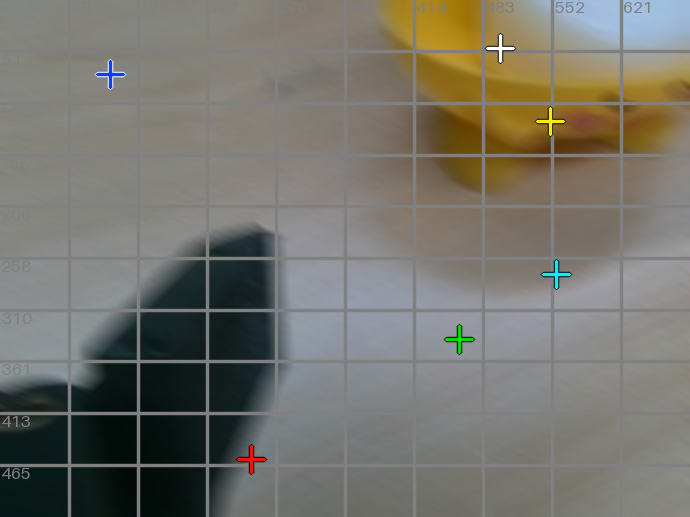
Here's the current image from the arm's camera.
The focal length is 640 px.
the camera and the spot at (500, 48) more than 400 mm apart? no
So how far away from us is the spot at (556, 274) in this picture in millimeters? around 193 mm
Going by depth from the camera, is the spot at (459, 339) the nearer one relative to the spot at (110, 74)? yes
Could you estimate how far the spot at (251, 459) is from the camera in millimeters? around 168 mm
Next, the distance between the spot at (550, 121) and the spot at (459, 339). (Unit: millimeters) around 67 mm
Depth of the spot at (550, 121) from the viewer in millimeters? around 170 mm
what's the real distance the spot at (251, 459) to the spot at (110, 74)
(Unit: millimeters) around 141 mm
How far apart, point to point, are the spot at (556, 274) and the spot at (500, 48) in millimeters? around 71 mm
